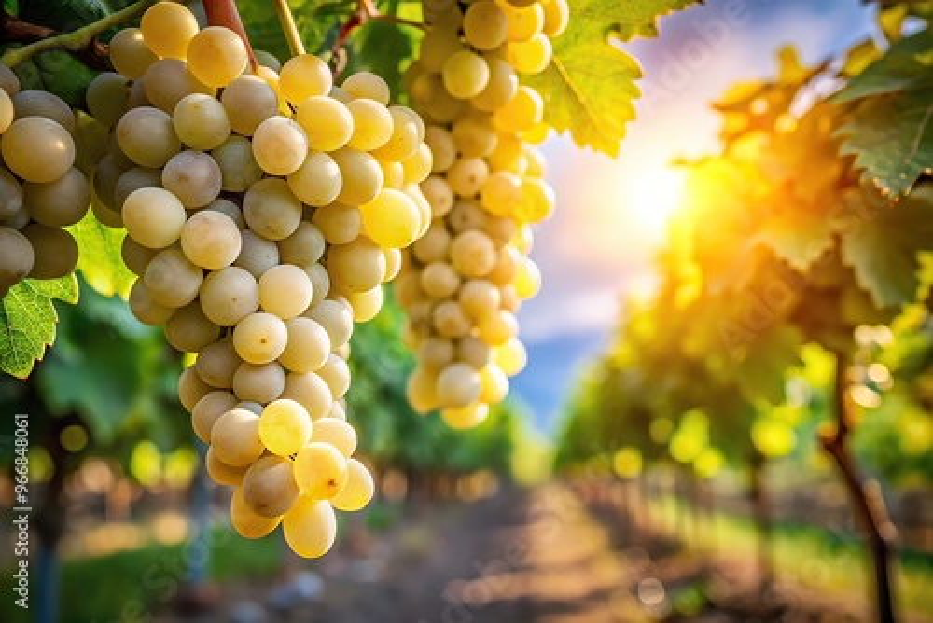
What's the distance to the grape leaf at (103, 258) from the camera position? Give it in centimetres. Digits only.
38.1

